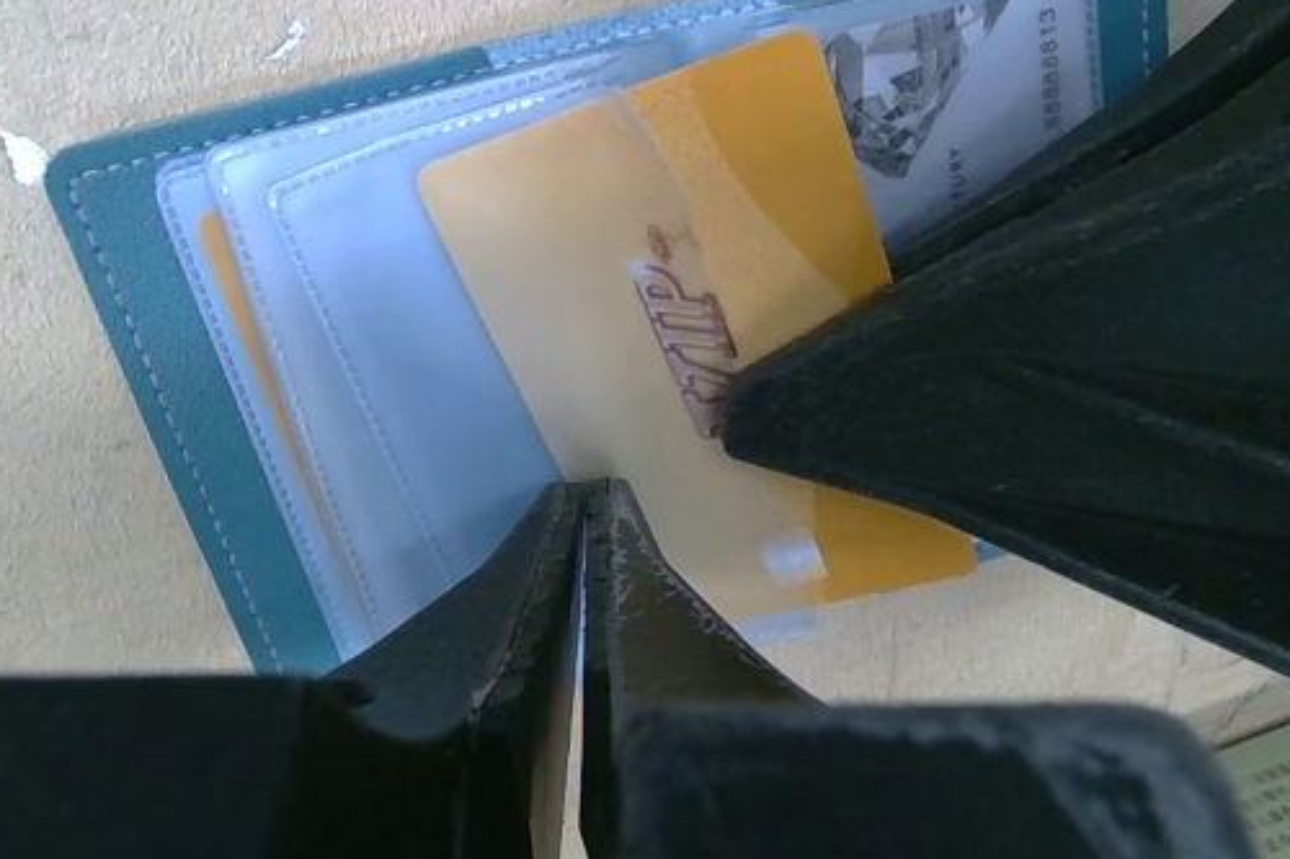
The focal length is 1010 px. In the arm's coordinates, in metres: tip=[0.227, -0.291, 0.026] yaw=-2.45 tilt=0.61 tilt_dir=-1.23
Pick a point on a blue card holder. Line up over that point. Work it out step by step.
Blue card holder: pixel (107, 181)
Spot straight below the gripper: (568, 468)
Offset right in the image ≈ -0.061 m
Offset up in the image ≈ 0.048 m
Image right, in the arm's axes = (cos(yaw), sin(yaw)) = (cos(-2.45), sin(-2.45)) = (-0.770, -0.638)
Image up, in the arm's axes = (-sin(yaw), cos(yaw)) = (0.638, -0.770)
Move = offset right · image right + offset up · image up = -0.061 · (-0.770, -0.638) + 0.048 · (0.638, -0.770) = (0.078, 0.002) m
Goal = tip + move = (0.227, -0.291) + (0.078, 0.002) = (0.305, -0.289) m
Distance to move = √(0.078² + 0.002²) = 0.078 m
Lined up already (within 0.02 m)? 0.078 ≥ 0.02, so no
